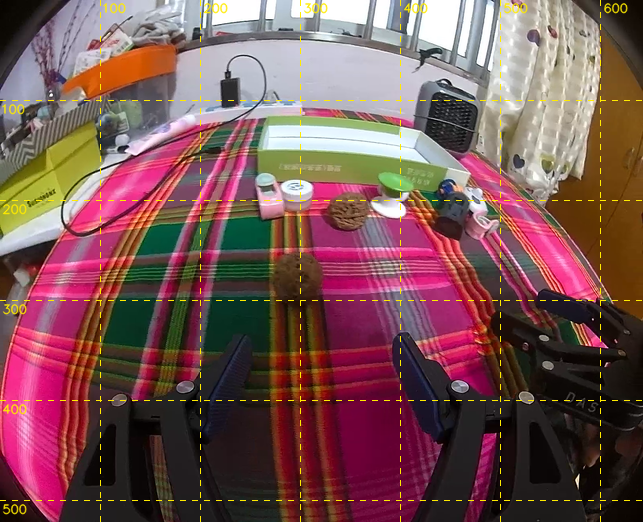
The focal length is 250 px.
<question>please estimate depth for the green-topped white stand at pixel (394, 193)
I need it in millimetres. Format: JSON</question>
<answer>{"result_mm": 194}</answer>
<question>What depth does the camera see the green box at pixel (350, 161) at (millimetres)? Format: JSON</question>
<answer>{"result_mm": 219}</answer>
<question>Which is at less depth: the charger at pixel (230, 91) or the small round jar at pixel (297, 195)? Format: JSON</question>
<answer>{"result": "small round jar"}</answer>
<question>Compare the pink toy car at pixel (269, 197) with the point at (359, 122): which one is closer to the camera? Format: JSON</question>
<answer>{"result": "pink toy car at pixel (269, 197)"}</answer>
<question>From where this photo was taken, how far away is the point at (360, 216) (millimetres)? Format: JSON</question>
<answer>{"result_mm": 178}</answer>
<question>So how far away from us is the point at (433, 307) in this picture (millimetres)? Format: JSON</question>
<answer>{"result_mm": 147}</answer>
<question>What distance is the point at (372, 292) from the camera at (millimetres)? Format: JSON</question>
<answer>{"result_mm": 152}</answer>
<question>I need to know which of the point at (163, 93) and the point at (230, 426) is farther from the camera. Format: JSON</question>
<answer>{"result": "point at (163, 93)"}</answer>
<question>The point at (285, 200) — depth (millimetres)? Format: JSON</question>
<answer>{"result_mm": 189}</answer>
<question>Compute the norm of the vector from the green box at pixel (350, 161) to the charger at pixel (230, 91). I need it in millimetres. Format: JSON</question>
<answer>{"result_mm": 373}</answer>
